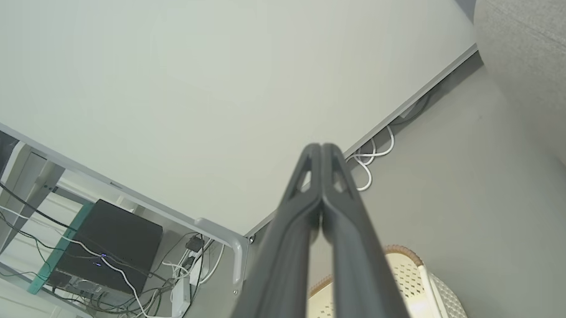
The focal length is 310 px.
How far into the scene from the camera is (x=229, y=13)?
62.3cm

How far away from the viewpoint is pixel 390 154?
0.815 m

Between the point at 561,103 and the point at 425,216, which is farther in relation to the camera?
the point at 425,216

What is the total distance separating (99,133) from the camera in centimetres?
81.9

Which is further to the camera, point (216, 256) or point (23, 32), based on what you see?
point (216, 256)

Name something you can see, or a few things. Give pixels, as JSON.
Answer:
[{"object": "basket", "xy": [419, 308]}]

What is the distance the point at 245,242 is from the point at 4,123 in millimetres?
723

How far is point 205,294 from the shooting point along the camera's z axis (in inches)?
50.29

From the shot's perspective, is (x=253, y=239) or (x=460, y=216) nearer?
(x=460, y=216)

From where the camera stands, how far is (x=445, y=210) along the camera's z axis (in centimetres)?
59.5

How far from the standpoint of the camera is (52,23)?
644 mm

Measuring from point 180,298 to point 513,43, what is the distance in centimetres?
144.7

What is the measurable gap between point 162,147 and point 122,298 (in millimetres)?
1435

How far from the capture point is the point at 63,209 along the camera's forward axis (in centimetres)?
202.2

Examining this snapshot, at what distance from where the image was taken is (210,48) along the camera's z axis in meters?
0.672

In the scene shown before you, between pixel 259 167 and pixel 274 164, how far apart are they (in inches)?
1.65

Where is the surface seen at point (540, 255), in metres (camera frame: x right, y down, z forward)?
(0.394, 0.151, 0.420)

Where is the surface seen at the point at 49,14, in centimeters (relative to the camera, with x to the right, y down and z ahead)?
(-46.8, -29.0, 63.3)
